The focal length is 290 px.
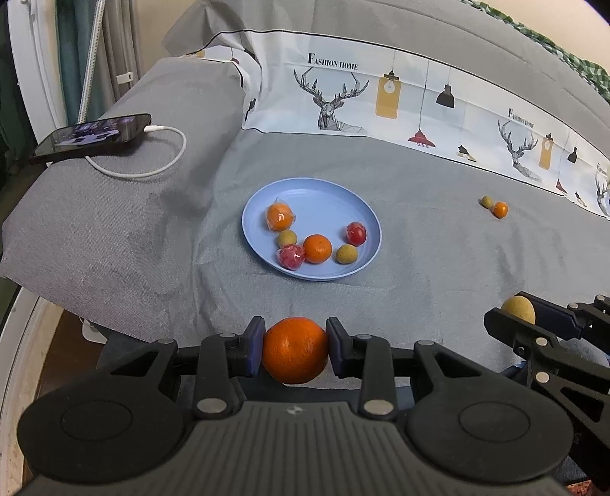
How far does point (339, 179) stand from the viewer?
1.667ft

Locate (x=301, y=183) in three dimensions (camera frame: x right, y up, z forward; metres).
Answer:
(0.006, 0.117, 0.454)

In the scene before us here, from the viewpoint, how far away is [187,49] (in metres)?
0.59

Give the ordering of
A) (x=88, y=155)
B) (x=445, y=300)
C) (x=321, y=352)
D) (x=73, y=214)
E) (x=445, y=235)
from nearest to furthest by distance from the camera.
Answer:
1. (x=321, y=352)
2. (x=73, y=214)
3. (x=88, y=155)
4. (x=445, y=300)
5. (x=445, y=235)

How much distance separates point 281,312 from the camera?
1.081 ft

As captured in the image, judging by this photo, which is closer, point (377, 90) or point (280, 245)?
point (280, 245)

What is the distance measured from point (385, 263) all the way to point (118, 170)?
1.163 feet

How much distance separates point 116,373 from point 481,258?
512mm

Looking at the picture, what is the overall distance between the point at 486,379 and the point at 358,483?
0.167 feet

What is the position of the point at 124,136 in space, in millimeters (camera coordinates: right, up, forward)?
(-181, 123, 238)

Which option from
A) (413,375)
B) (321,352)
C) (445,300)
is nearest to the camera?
(413,375)

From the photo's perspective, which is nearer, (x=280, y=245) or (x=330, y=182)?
(x=280, y=245)

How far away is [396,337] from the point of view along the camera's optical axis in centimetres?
32.0

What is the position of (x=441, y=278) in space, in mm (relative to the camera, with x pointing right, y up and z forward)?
(213, -35, 381)

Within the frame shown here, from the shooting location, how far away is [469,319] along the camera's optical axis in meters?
0.34

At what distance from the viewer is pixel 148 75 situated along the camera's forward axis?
0.40 metres

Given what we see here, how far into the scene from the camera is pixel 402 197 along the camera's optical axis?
496mm

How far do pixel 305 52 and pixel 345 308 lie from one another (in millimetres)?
621

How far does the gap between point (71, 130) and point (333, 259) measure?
39.8 cm

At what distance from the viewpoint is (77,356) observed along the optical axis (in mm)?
665

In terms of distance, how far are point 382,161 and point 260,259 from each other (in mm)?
368

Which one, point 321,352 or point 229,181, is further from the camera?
point 229,181
